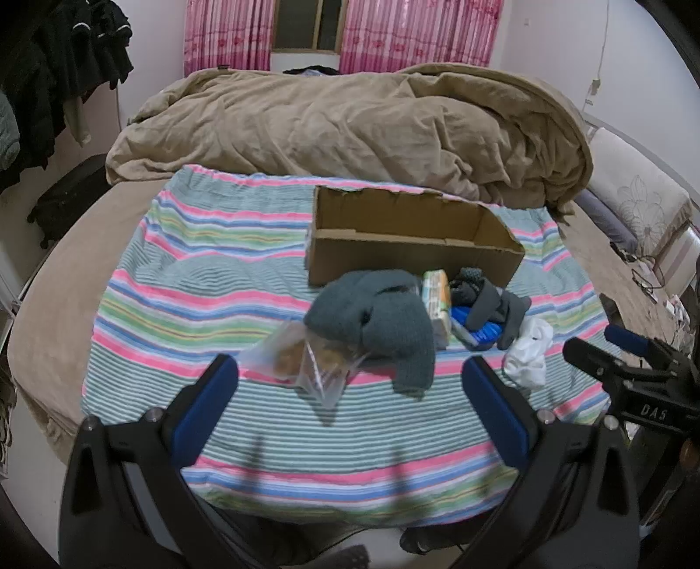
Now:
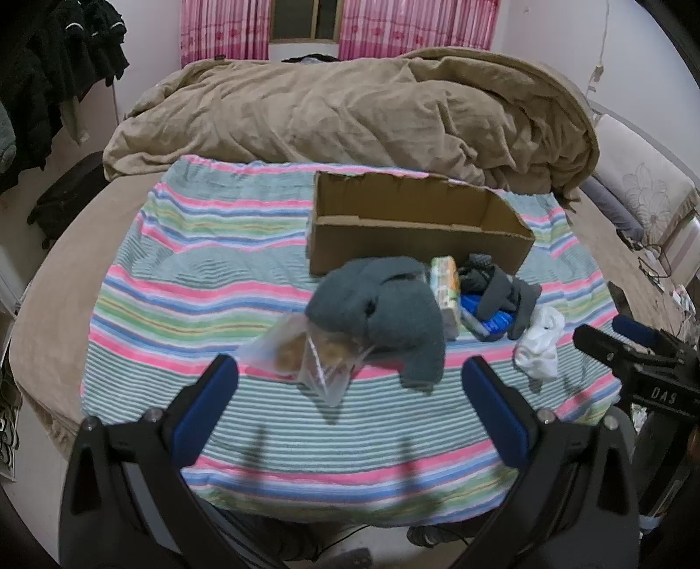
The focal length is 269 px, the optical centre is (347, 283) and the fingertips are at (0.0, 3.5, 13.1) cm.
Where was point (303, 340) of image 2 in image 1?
[301, 346]
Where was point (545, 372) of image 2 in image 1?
[533, 381]
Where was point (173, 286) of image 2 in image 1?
[175, 292]
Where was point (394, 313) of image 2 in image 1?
[388, 323]
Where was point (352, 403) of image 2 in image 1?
[347, 407]
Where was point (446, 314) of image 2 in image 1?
[436, 324]
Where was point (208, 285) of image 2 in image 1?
[210, 292]
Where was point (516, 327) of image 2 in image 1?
[504, 338]
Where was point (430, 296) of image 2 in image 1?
[422, 308]
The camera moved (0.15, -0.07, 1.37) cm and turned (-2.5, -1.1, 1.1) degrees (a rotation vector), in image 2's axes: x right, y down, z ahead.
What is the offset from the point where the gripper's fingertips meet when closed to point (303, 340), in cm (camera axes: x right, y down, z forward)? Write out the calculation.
Match in image 1: (301, 346)
Lens distortion: small
With the camera's turn undone = (301, 346) rotated by (2.5, 1.1, -1.1) degrees = (308, 334)
Shift in y = 334 − 340 = -6 px, too small to triangulate
Estimated depth ≈ 19.5 cm
Right of the camera = (x − centre x) × depth / focal length = (303 − 347) × 19.5 / 269 = -3.2 cm
Down from the camera = (y − centre y) × depth / focal length = (340 − 283) × 19.5 / 269 = 4.1 cm
Offset = (right, down, depth) − fingertips = (-3.2, 4.1, 19.5) − (0.0, 3.5, 13.1) = (-3.2, 0.6, 6.4) cm
Between the fingers? no
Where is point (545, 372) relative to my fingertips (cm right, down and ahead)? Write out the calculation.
Match in image 1: (533, 381)
Lens distortion: too large to triangulate
Estimated depth ≈ 20.5 cm
Right of the camera ≈ 19.9 cm
Down from the camera ≈ 9.0 cm
Offset = (right, down, depth) − fingertips = (19.9, 9.0, 20.5) − (0.0, 3.5, 13.1) = (19.9, 5.5, 7.4) cm
Between the fingers? no
